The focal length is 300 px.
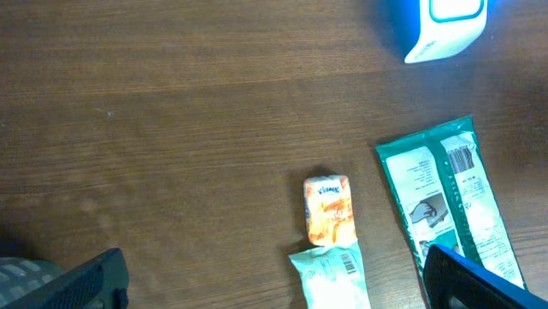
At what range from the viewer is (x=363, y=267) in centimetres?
37.0

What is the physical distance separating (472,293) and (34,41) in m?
0.46

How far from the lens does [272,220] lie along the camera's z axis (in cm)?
36.3

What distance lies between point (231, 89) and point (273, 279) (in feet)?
0.77

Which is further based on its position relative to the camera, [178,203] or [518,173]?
[518,173]

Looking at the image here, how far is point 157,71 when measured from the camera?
366 millimetres

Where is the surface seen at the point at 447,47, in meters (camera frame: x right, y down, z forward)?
(0.221, -0.137, 0.380)

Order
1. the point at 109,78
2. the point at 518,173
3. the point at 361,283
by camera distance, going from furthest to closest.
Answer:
the point at 518,173 > the point at 109,78 > the point at 361,283

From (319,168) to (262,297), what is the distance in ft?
0.55

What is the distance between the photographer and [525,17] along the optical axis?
1.447 feet

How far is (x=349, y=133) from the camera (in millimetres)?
387

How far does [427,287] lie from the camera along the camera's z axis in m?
0.09

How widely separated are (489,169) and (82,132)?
20.56 inches

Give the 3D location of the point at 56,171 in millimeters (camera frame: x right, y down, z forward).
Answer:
(-245, 19, 339)

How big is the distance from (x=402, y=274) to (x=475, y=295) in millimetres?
344

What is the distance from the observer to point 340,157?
382mm

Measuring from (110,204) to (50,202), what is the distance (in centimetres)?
6.4

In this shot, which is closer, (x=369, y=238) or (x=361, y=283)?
(x=361, y=283)

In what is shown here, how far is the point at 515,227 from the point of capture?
401mm

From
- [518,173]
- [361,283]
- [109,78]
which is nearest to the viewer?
[361,283]

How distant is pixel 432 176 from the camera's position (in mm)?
375

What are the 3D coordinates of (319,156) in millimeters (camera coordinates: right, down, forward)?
(57, 3, 379)
